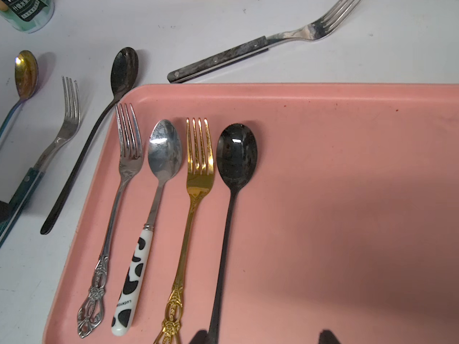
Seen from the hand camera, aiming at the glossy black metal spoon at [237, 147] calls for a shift up.
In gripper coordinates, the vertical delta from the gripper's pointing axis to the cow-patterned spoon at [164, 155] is 23 millimeters up.
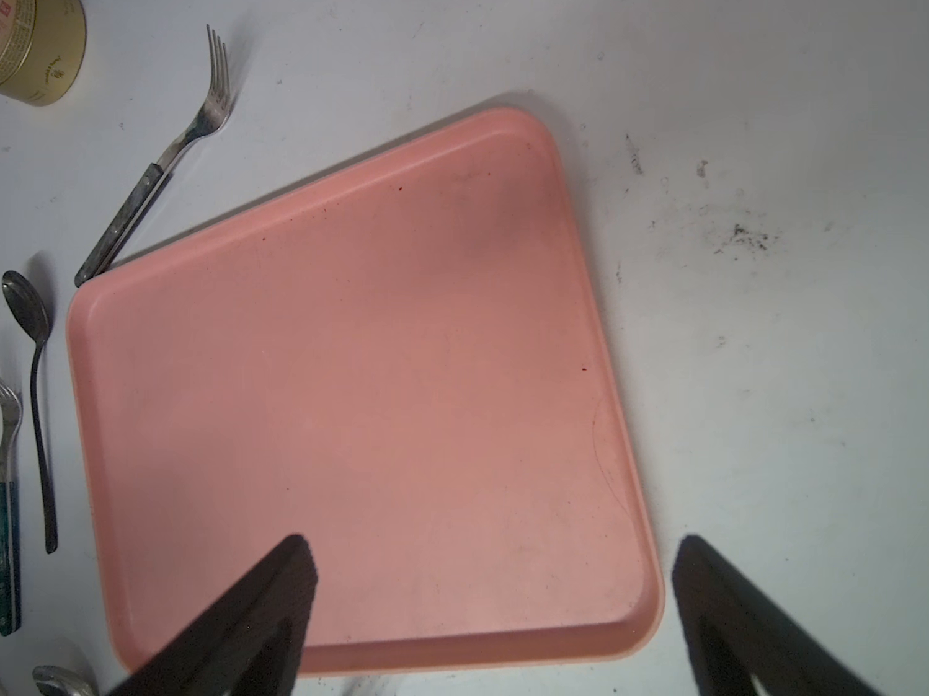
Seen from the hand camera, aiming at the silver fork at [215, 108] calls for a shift up.
